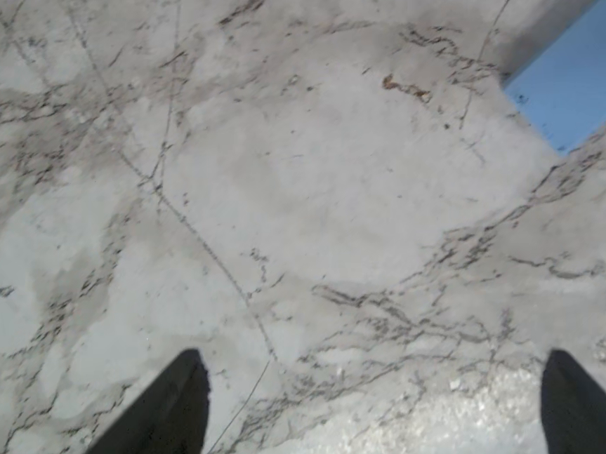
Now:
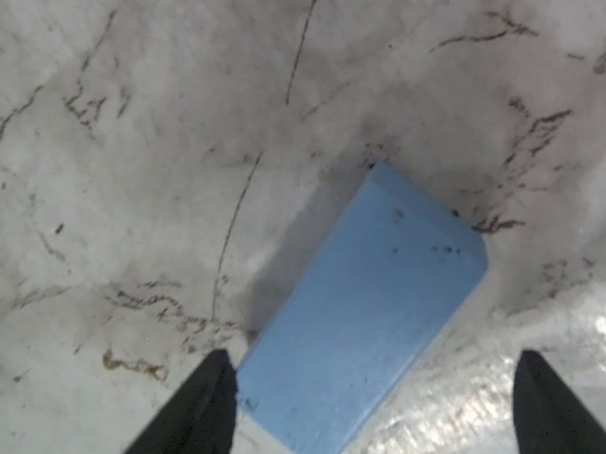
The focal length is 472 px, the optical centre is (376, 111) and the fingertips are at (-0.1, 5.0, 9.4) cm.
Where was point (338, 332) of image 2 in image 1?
[601, 54]
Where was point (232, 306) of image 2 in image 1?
[496, 52]
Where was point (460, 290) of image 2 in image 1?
out of view
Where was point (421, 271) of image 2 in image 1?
out of view
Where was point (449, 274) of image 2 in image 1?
out of view
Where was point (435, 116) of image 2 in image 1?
out of view
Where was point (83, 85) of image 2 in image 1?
out of view
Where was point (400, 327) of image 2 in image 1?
out of view
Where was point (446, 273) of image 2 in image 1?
out of view
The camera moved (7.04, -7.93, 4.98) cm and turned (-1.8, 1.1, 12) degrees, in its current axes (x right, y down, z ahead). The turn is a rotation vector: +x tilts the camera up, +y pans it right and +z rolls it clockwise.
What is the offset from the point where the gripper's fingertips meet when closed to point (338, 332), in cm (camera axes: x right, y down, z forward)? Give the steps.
Same point in image 1: (601, 54)
Lens distortion: small
Without the rotation = (601, 54) rotated by (1.8, -1.1, -12) degrees = (573, -5)
Disparity in y = -5 - 332 = -337 px
Pixels from centre = -5 - 111 = -116 px
Depth = (focal length · move down - pixels from centre · move ahead) / disparity = (472 · (-7.93) - (-116) · 4.98) / (-337) = (-3742.96 - (-577.68)) / (-337) = -3165.28 / (-337) = 9.4 cm
Right of the camera ≈ -0.8 cm
Down from the camera ≈ 4.1 cm
From the fingertips = (right, down, depth) - fingertips = (-0.8, 4.1, 9.4) - (-0.1, 5.0, 9.4) = (-0.7, -0.9, 0.0) cm
Between the fingers? yes
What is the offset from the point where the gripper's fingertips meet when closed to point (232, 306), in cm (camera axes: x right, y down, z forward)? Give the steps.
Same point in image 1: (496, 52)
Lens distortion: small
Without the rotation = (496, 52) rotated by (1.8, -1.1, -12) degrees = (471, 14)
Disparity in y = 14 - 306 = -292 px
Pixels from centre = 14 - 111 = -97 px
Depth = (focal length · move down - pixels from centre · move ahead) / disparity = (472 · (-7.93) - (-97) · 4.98) / (-292) = (-3742.96 - (-483.06)) / (-292) = -3259.9 / (-292) = 11.2 cm
Right of the camera ≈ -3.4 cm
Down from the camera ≈ 4.4 cm
From the fingertips = (right, down, depth) - fingertips = (-3.4, 4.4, 11.2) - (-0.1, 5.0, 9.4) = (-3.3, -0.6, 1.8) cm
Between the fingers? no
